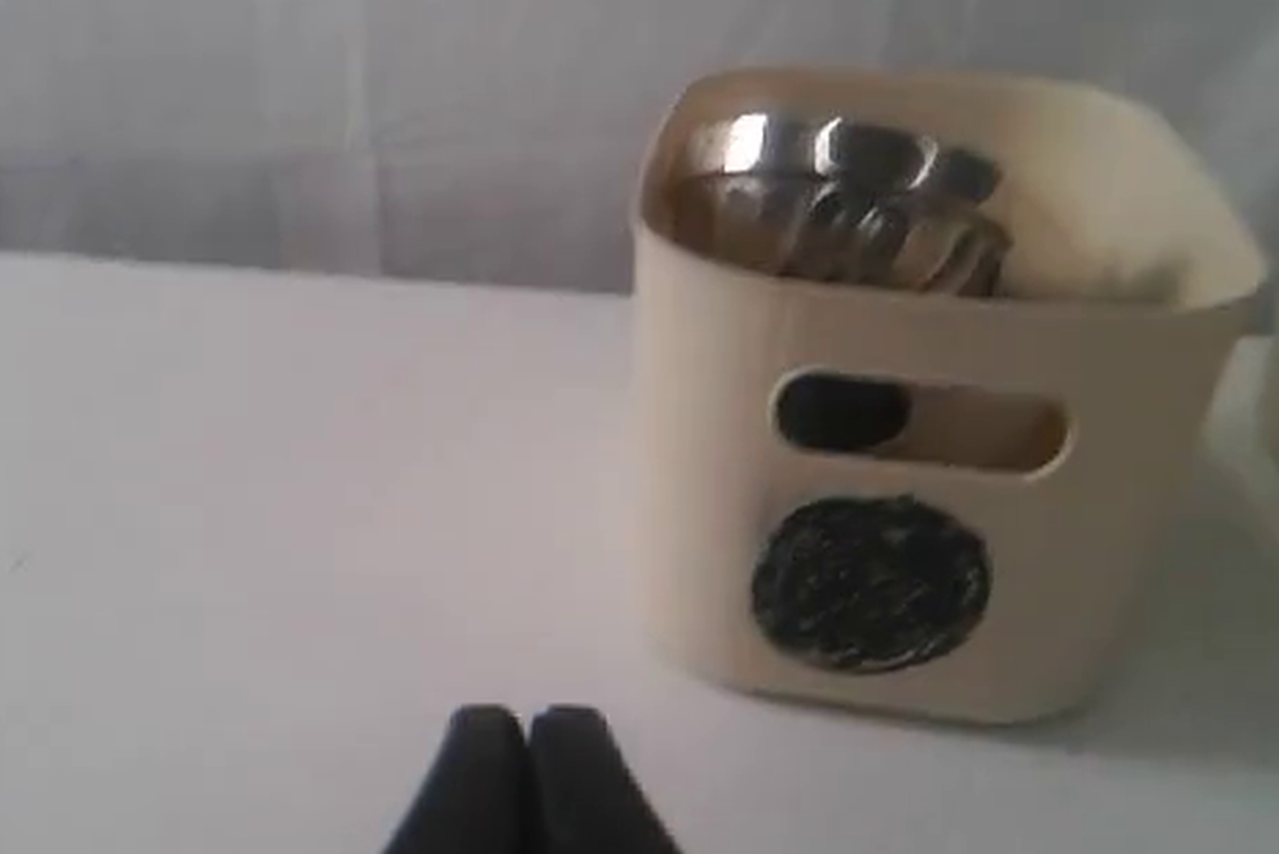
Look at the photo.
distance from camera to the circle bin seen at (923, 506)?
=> 37.7 centimetres.
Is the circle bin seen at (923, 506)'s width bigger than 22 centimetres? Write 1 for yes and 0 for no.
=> 0
